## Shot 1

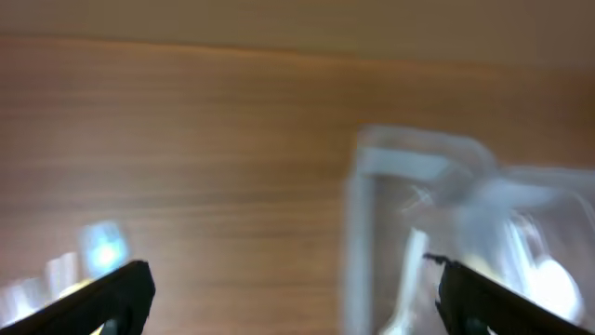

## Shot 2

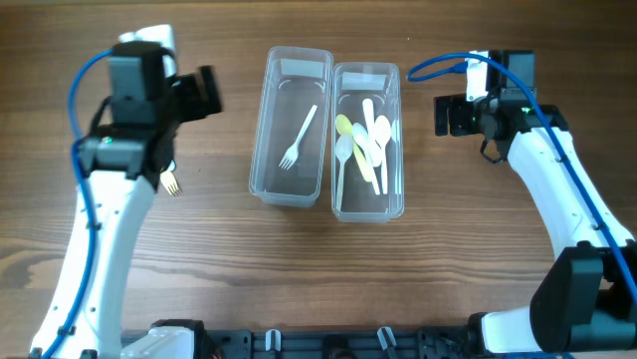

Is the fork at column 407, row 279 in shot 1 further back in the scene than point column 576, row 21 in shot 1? No.
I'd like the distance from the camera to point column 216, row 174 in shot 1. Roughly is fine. About 37 centimeters.
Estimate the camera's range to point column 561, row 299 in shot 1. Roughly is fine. About 33 centimeters.
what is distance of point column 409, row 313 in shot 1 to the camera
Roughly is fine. About 32 centimeters.
